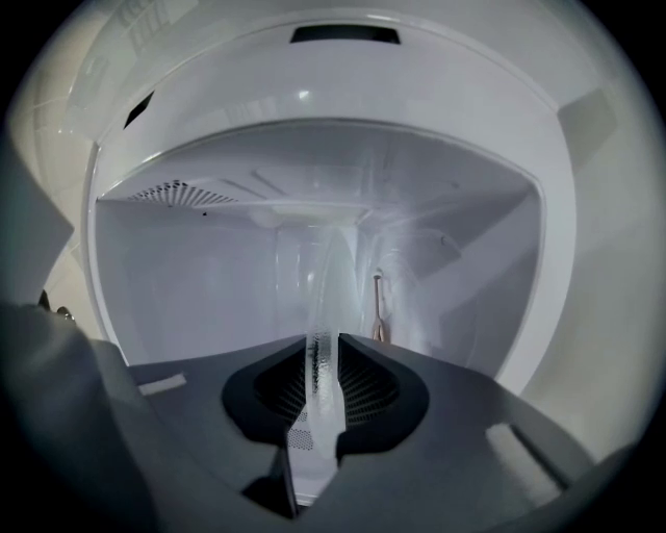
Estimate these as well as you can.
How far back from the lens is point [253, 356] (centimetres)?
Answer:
6.5 centimetres
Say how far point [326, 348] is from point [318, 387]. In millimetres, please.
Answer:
30 millimetres
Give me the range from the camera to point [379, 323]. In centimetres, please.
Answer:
18.8 centimetres
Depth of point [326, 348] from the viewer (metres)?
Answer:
0.097 metres
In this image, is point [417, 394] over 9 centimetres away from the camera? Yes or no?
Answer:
no
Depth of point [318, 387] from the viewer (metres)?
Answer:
0.091 metres
